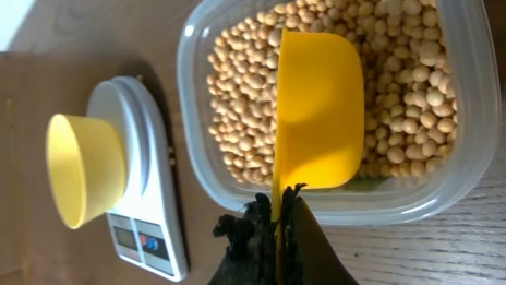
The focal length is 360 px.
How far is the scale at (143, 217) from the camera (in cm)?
39.2
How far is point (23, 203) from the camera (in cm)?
94.9
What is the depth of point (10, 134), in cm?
98.1
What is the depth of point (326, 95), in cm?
12.6
